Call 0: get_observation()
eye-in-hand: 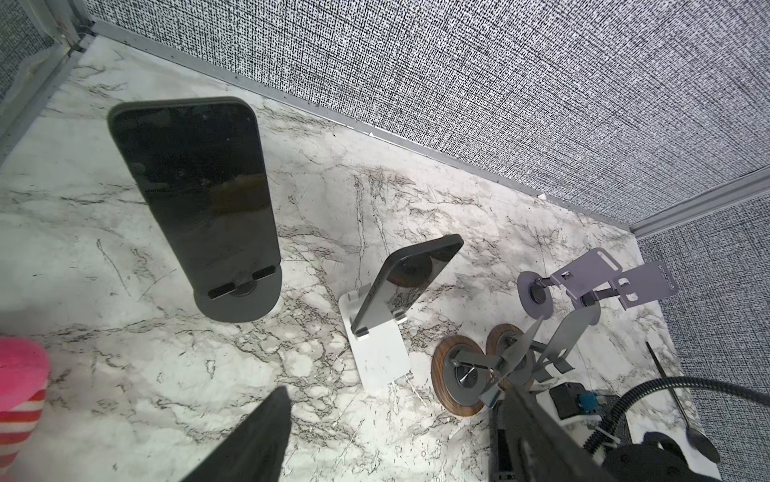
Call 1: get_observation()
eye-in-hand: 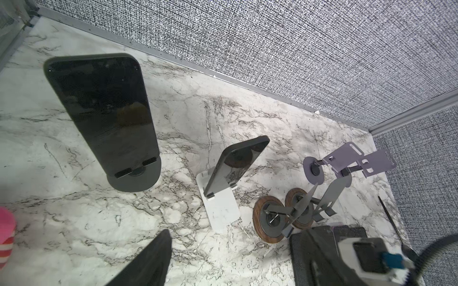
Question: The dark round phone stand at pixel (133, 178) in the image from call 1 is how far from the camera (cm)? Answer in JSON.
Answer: {"answer_cm": 28.1}

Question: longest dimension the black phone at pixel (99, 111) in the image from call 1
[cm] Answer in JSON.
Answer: {"answer_cm": 14.8}

